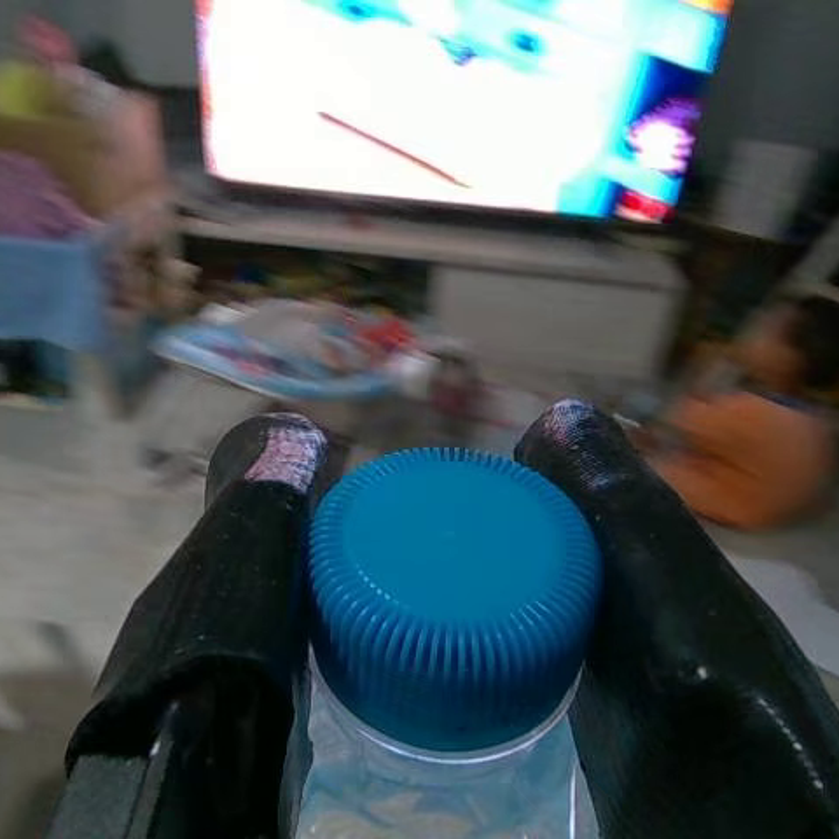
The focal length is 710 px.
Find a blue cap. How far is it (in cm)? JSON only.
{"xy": [453, 563], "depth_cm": 6.4}
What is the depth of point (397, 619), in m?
0.061
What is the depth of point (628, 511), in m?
0.071
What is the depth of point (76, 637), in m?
1.021
